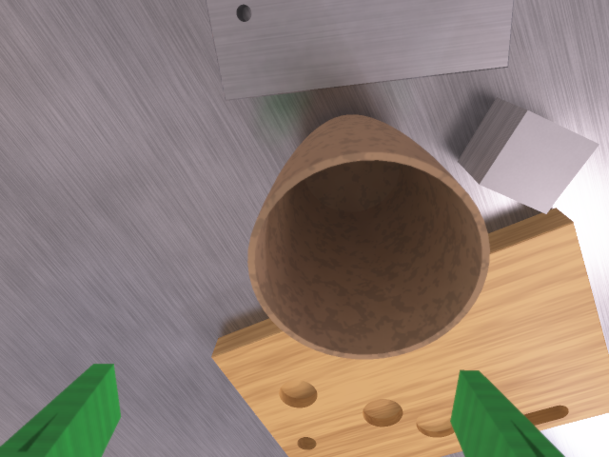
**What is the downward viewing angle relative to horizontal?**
64 degrees

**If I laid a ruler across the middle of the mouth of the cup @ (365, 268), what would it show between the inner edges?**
5.9 centimetres

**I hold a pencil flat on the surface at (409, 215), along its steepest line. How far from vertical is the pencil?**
7 degrees

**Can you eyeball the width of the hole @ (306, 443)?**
1.2 centimetres

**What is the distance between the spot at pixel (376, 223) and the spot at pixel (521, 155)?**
6.2 centimetres

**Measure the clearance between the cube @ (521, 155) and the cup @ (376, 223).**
2.2 centimetres

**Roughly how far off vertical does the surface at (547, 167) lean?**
90 degrees

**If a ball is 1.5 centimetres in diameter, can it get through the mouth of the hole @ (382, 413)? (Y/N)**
Y

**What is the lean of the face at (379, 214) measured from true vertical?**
9 degrees

